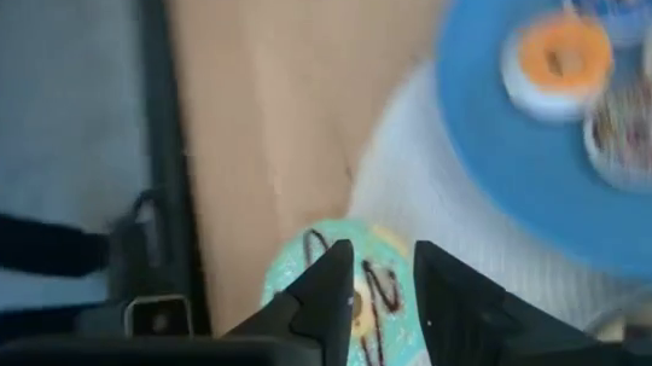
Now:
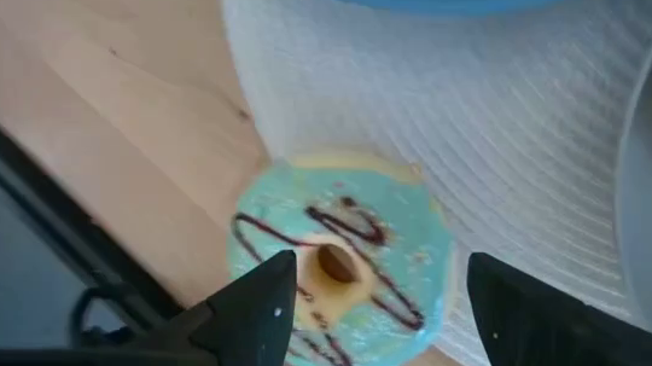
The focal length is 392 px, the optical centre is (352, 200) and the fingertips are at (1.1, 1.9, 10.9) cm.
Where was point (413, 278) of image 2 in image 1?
[395, 344]
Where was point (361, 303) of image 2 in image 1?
[354, 338]
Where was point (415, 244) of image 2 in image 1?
[411, 326]
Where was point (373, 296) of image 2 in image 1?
[363, 338]
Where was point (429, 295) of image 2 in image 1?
[396, 361]
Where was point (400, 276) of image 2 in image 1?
[389, 337]
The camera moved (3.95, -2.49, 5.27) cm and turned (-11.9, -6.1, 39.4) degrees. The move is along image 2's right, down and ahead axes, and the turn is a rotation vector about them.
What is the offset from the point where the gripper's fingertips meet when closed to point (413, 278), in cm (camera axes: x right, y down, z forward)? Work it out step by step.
In image 1: (395, 344)
Lens distortion: small
Without the rotation = (395, 344) rotated by (11.9, 6.1, -39.4) degrees = (487, 194)
Disparity in y = 194 − 278 = -84 px
Pixels from centre = 194 − 200 = -6 px
Depth = (focal length × move down − pixels from centre × move ahead) / disparity = (392 × (-2.49) − (-6) × 5.27) / (-84) = (-976.08 − (-31.62)) / (-84) = -944.46 / (-84) = 11.2 cm
Right of the camera = (x − centre x) × depth / focal length = (413 − 352) × 11.2 / 392 = 1.7 cm
Down from the camera = (y − centre y) × depth / focal length = (278 − 200) × 11.2 / 392 = 2.2 cm
From the fingertips = (right, down, depth) − fingertips = (1.7, 2.2, 11.2) − (1.1, 1.9, 10.9) = (0.6, 0.3, 0.3) cm
If I closed now, would that point be between the fingertips? yes
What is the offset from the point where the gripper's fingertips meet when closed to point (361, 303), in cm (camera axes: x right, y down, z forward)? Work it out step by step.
In image 1: (354, 338)
Lens distortion: small
Without the rotation = (354, 338) rotated by (11.9, 6.1, -39.4) degrees = (450, 214)
Disparity in x = 450 − 361 = 89 px
Pixels from centre = 450 − 352 = 98 px
Depth = (focal length × move right − pixels from centre × move ahead) / disparity = (392 × 3.95 − 98 × 5.27) / 89 = (1548.4 − 516.46) / 89 = 1031.94 / 89 = 11.6 cm
Right of the camera = (x − centre x) × depth / focal length = (361 − 352) × 11.6 / 392 = 0.3 cm
Down from the camera = (y − centre y) × depth / focal length = (303 − 200) × 11.6 / 392 = 3.0 cm
From the fingertips = (right, down, depth) − fingertips = (0.3, 3.0, 11.6) − (1.1, 1.9, 10.9) = (-0.8, 1.1, 0.7) cm
If I closed now, would that point be between the fingertips? maybe
